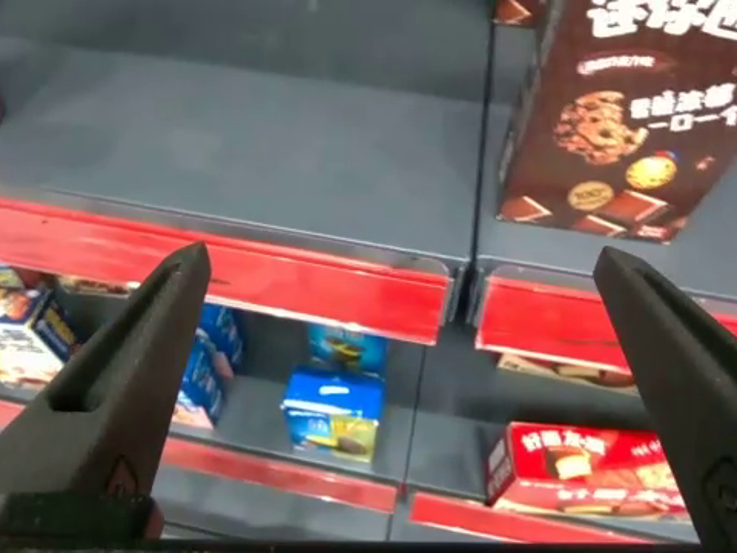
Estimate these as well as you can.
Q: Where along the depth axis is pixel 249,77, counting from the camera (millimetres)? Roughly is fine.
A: 341 millimetres
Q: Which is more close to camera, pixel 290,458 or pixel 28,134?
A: pixel 28,134
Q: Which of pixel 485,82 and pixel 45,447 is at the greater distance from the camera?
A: pixel 485,82
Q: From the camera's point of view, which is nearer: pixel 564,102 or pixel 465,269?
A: pixel 564,102
